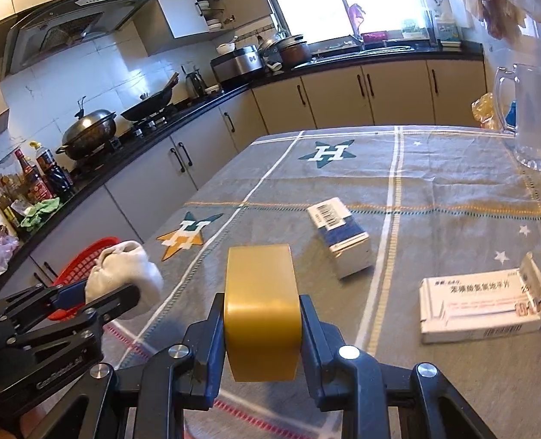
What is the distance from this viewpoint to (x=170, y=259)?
1.087 ft

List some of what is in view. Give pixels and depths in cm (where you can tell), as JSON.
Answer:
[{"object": "clear plastic jug", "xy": [532, 116]}, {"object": "gold rounded-square plastic lid", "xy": [261, 314], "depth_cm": 10.0}]

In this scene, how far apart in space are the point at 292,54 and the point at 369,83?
0.678 metres

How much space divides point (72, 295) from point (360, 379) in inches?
8.44

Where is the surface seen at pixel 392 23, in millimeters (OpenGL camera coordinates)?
(863, 1378, -1313)

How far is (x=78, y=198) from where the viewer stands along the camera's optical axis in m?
0.748

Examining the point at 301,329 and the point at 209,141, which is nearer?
the point at 301,329

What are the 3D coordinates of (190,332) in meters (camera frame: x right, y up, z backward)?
(-0.029, -0.041, -0.088)

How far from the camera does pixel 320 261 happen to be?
0.830 feet

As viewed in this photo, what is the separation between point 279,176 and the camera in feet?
1.401

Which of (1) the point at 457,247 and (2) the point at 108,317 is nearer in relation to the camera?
(2) the point at 108,317

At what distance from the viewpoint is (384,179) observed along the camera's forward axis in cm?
33.1

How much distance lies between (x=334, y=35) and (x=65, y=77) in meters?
1.842

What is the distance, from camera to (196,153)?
4.069ft

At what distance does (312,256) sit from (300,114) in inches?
58.34

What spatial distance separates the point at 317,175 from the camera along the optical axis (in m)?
0.393

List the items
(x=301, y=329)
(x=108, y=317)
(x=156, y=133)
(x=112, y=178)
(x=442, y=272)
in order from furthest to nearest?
(x=156, y=133) > (x=112, y=178) > (x=442, y=272) > (x=108, y=317) > (x=301, y=329)

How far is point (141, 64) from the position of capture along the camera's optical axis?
4.663 feet
